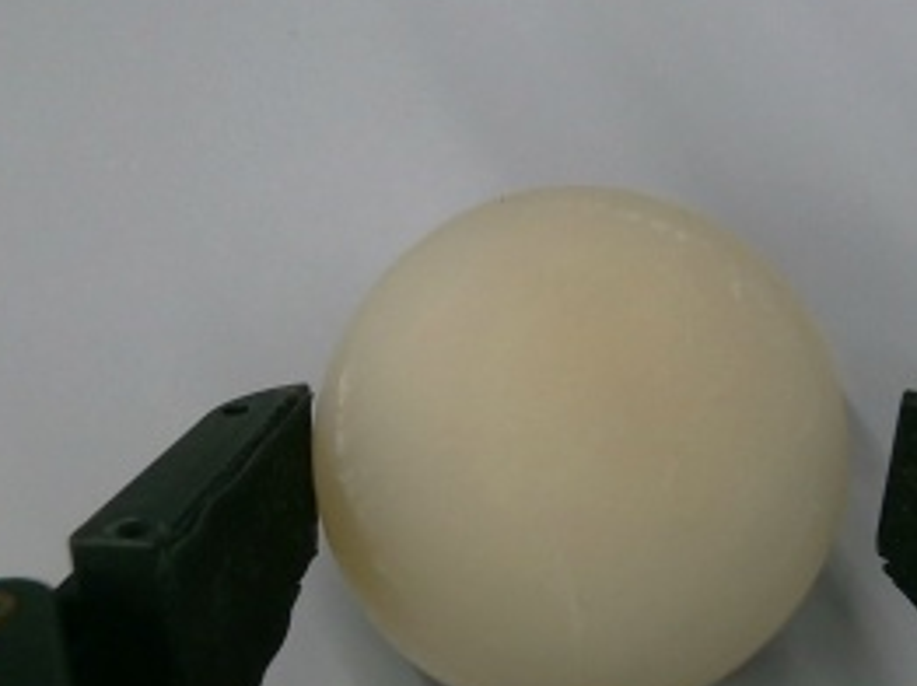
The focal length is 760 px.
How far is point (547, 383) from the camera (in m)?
0.09
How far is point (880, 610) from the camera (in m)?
0.12
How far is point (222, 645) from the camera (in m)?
0.07
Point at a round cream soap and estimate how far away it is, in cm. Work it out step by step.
Position in the image: (579, 421)
Edge pixels: (316, 453), (845, 453)
Size in pixels = 845 - 316 = 529 px
Physical size: about 6.2 cm
Distance from the camera = focal length * physical size / size in pixels = 760 * 6.2 / 529 = 8.9 cm
